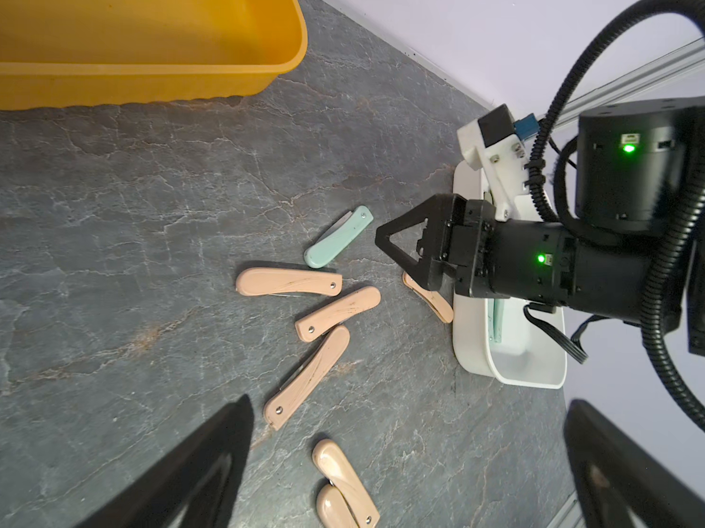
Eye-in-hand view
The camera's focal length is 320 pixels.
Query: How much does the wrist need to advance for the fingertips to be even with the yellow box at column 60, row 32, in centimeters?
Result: about 19.6 cm
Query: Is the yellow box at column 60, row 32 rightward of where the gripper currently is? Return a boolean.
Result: false
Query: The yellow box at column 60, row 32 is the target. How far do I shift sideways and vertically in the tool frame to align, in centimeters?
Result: left by 23.5 cm, up by 10.8 cm
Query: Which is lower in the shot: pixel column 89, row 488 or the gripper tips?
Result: pixel column 89, row 488
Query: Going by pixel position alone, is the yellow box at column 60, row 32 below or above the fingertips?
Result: above
